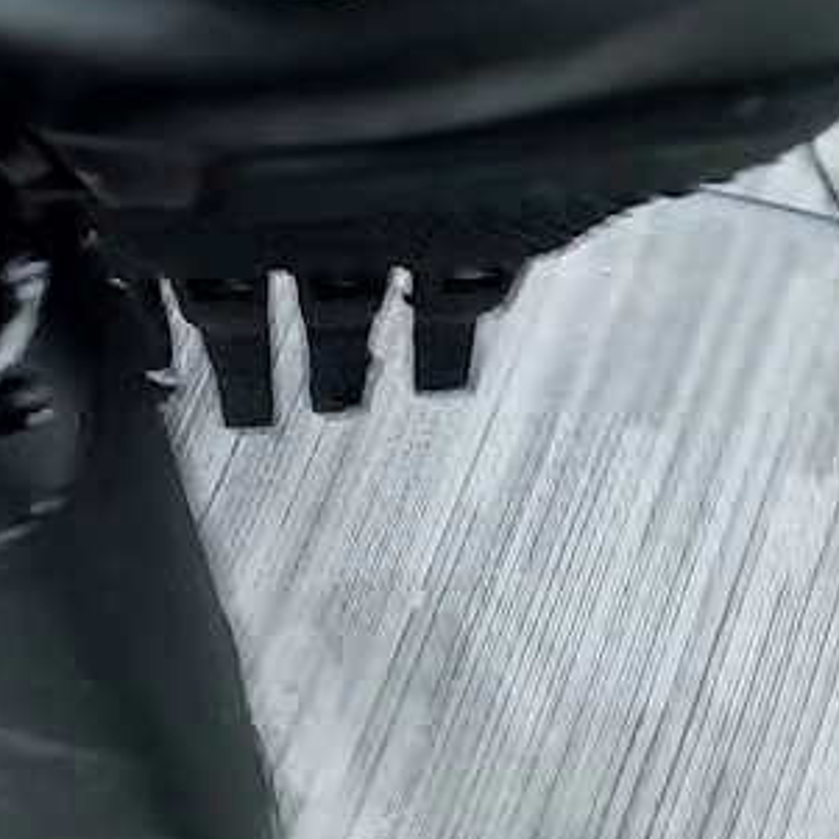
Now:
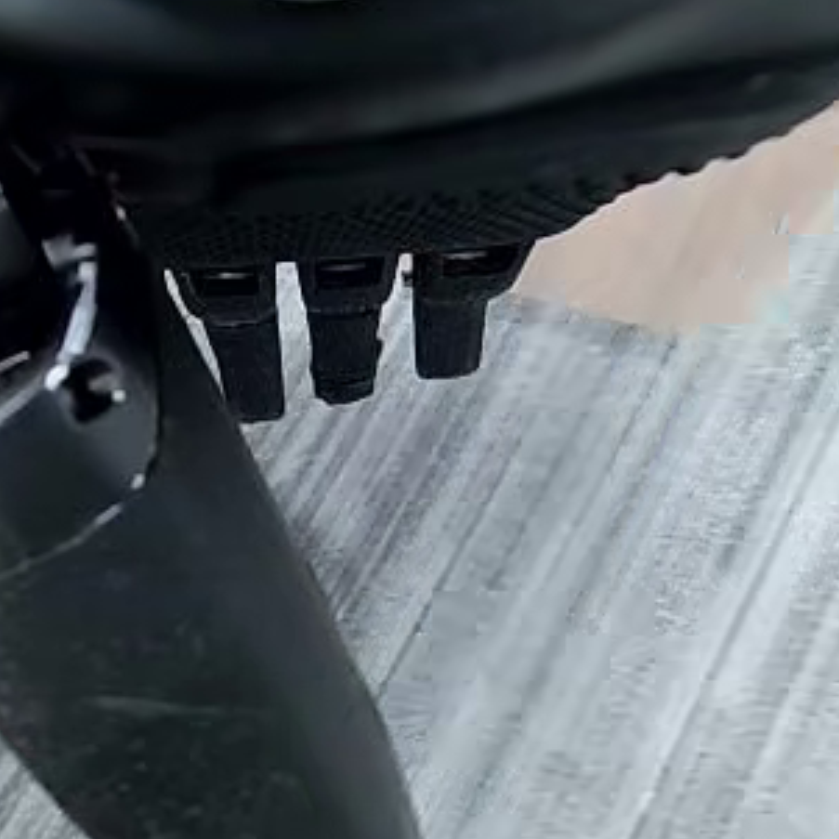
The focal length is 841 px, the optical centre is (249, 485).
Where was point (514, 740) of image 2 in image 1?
[300, 576]
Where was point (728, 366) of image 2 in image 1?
hidden
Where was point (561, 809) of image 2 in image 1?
[342, 628]
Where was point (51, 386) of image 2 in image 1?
moved
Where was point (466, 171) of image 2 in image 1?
on the gripper
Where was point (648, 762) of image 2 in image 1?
[413, 578]
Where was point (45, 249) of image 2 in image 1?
on the gripper
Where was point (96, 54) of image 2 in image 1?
on the gripper
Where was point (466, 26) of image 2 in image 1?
on the gripper
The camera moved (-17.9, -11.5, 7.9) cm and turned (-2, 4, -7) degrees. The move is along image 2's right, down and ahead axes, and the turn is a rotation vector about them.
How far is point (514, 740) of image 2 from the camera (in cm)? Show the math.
Same point in image 1: (300, 576)
Lens distortion: small
Without the rotation = (300, 576) rotated by (2, -4, 7) degrees = (232, 548)
Disparity in x = 232 − 514 = -282 px
Pixels from centre = 232 − 249 = -17 px
Depth = (focal length × move right − pixels from centre × move ahead) ÷ disparity = (841 × (-17.9) − (-17) × 7.9) ÷ (-282) = (-15053.9 − (-134.3)) ÷ (-282) = -14919.6 ÷ (-282) = 52.9 cm
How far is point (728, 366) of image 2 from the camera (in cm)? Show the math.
Same point in image 1: hidden, so can't triangulate
Depth by eye ≈ 56.7 cm
